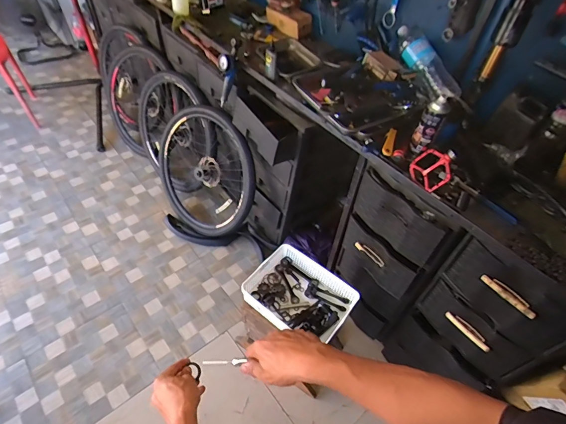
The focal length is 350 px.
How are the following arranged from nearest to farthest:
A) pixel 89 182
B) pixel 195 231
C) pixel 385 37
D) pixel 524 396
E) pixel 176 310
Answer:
pixel 524 396 → pixel 385 37 → pixel 176 310 → pixel 195 231 → pixel 89 182

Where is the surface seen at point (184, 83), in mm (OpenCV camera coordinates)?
(-504, -660, 1786)

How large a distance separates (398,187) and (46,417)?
1487 millimetres

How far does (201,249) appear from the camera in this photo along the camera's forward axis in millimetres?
1817

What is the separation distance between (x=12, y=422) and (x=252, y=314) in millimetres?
978

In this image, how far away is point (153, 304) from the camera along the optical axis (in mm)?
1593

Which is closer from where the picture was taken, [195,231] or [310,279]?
[310,279]

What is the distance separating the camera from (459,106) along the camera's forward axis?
43.00 inches

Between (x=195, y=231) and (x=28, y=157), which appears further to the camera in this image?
(x=28, y=157)

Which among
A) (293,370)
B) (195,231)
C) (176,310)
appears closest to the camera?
(293,370)

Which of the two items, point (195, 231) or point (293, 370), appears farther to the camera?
point (195, 231)

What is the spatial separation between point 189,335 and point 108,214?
2.872 ft

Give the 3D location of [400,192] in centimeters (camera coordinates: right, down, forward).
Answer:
(34.5, -5.6, 102.0)

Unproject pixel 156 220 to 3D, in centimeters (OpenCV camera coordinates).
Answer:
(-69.2, 4.5, 190.2)

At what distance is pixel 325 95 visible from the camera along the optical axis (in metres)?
1.084

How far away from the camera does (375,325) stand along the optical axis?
57.74 inches

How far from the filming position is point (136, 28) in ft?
6.822

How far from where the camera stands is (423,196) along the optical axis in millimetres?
964

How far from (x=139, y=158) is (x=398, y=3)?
1.749m

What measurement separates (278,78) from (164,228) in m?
1.047

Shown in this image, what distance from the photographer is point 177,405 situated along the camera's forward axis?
56.1cm

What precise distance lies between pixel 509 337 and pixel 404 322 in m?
0.368

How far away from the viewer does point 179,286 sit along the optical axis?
1.668m
